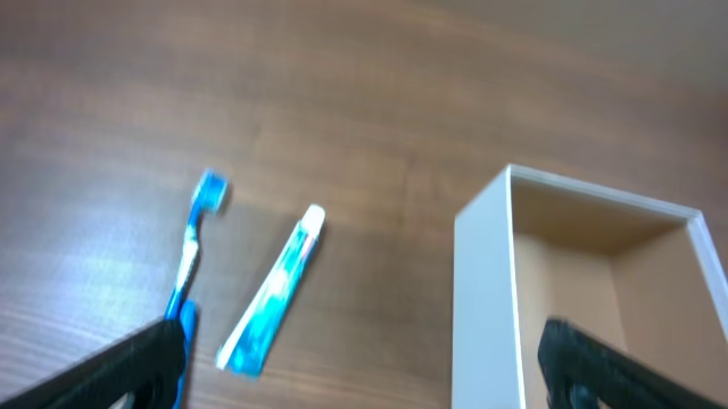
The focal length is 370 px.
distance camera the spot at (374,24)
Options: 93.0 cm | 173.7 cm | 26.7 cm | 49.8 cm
49.8 cm
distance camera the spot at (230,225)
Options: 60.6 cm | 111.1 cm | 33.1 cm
33.1 cm
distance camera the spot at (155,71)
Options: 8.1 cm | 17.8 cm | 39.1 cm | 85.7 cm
39.1 cm
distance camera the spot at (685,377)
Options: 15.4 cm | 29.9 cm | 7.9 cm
29.9 cm
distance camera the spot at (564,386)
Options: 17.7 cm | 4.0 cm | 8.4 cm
8.4 cm
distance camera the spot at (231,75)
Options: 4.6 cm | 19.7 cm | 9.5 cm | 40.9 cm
40.9 cm
